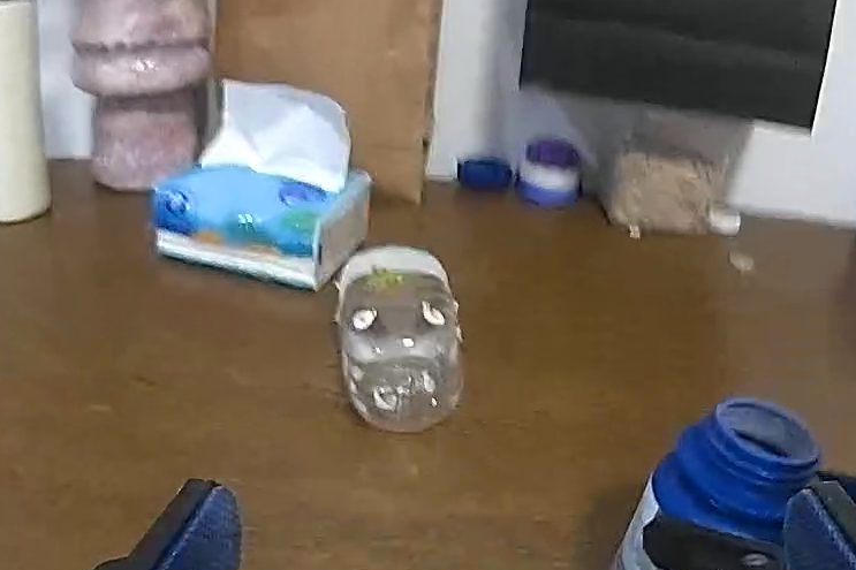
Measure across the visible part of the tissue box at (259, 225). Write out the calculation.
Physical size ≈ 7.1 cm
Endpoints: (258, 277), (262, 174)
Apparent size = √((262 - 258)² + (277 - 174)²) = 103 px
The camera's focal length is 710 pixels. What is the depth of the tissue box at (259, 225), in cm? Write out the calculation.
Distance from the camera = focal length · physical size / apparent size = 710 · 7.1 / 103 = 48.9 cm
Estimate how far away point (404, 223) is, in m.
0.59
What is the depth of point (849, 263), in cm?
65.2
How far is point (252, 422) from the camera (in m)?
0.34
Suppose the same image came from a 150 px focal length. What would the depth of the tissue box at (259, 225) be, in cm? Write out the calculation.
Distance from the camera = focal length · physical size / apparent size = 150 · 7.1 / 103 = 10.3 cm
